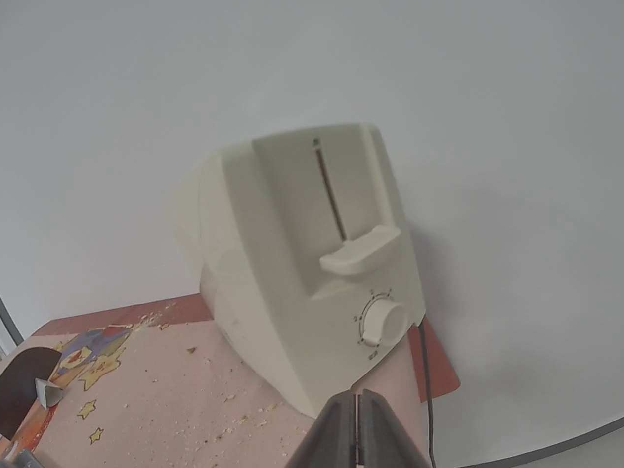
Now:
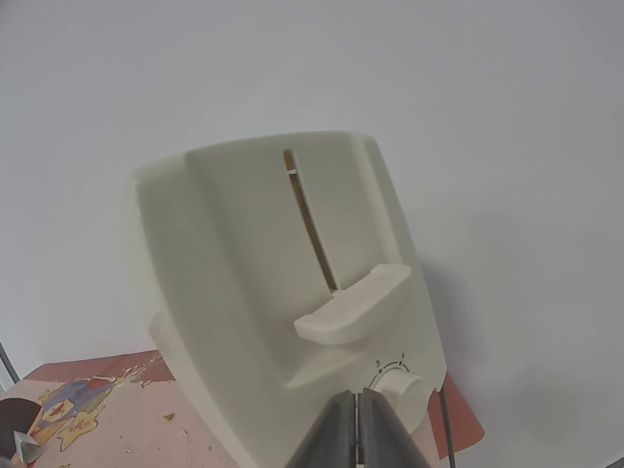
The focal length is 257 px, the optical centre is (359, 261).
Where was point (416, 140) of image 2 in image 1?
[416, 119]
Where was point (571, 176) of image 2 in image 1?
[553, 162]
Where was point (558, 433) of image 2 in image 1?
[527, 395]
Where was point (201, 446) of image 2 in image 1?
[224, 369]
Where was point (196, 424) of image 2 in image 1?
[217, 353]
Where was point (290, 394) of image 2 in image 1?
[313, 302]
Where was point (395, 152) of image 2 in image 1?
[397, 129]
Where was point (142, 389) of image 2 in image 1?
[161, 331]
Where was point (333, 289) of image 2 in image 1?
[343, 239]
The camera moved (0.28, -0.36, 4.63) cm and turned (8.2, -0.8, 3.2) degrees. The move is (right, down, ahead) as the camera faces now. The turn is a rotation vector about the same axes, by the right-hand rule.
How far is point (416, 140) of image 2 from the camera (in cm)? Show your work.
Same point in image 1: (416, 119)
Lens distortion: too large to triangulate
Estimated depth ~ 24.2 cm
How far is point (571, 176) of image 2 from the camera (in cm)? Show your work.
Same point in image 1: (553, 162)
Lens distortion: too large to triangulate
Estimated depth ~ 23.1 cm
